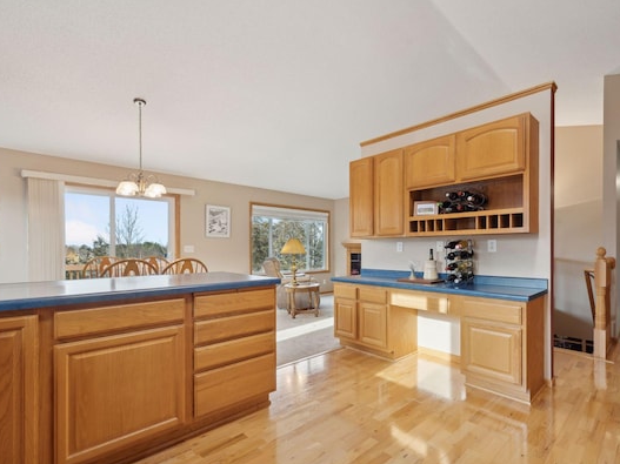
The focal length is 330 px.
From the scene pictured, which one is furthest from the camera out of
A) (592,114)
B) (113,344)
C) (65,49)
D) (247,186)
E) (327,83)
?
(247,186)

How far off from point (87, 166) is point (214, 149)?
1.86m

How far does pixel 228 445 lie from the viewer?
1884 millimetres

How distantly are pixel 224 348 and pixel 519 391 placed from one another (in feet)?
6.97

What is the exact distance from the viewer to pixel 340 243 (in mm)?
8242

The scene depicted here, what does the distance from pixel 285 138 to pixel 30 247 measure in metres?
3.53

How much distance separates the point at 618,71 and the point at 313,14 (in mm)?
3185

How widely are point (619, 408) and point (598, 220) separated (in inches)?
129

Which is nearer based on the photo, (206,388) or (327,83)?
(206,388)

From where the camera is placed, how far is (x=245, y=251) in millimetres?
6586

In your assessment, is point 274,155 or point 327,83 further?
point 274,155

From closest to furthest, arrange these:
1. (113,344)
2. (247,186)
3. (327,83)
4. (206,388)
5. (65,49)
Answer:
(113,344) < (206,388) < (65,49) < (327,83) < (247,186)

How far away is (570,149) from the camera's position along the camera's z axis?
471cm

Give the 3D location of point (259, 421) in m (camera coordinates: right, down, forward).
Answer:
(-0.33, 1.25, 2.14)

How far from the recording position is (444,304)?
8.96 feet

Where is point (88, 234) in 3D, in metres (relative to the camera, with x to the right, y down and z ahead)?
(-3.20, 0.04, 4.89)

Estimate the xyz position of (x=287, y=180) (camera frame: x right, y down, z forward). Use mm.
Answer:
(-423, -1013, 6463)

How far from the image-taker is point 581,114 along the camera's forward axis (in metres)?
4.21

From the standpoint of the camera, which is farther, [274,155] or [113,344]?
[274,155]

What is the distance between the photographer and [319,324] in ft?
15.5

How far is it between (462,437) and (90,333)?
83.9 inches

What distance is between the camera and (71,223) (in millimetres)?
4745

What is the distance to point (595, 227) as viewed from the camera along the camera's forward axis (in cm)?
443
